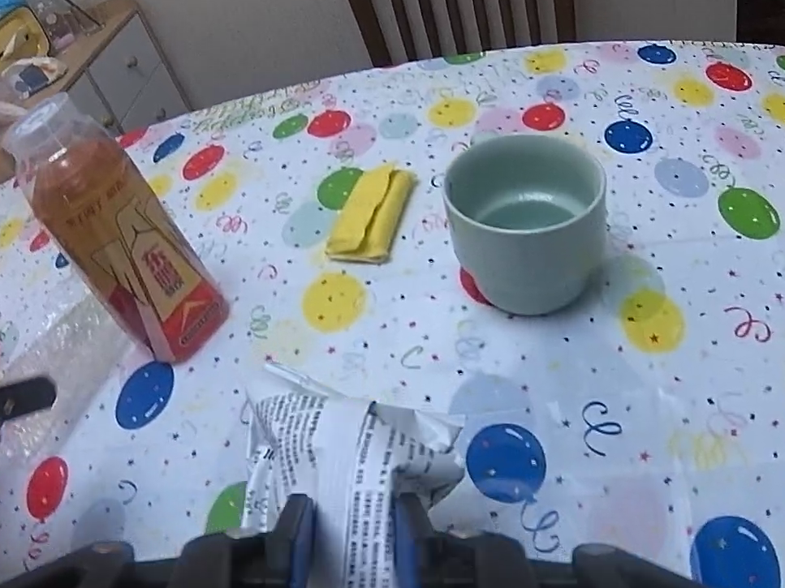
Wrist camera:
Regardless of apparent size in the photo, which is smaller, the yellow cloth near [367, 224] or the bottle?
1. the yellow cloth
2. the bottle
1.
Left or right: which way does the yellow cloth near [367, 224] travel to reach the bottle in this shot?
1. right
2. left
2.
